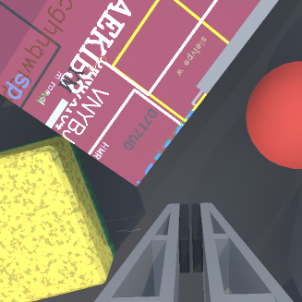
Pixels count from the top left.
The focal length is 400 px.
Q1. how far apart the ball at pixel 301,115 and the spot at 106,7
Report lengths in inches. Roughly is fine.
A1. 3

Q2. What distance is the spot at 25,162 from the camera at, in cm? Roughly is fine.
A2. 16

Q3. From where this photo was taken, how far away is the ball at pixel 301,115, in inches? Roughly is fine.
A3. 5

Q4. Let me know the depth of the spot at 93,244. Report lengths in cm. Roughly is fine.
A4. 17

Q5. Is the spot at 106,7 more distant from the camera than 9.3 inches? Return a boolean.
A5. False

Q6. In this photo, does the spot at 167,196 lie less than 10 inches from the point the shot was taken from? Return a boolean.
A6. True

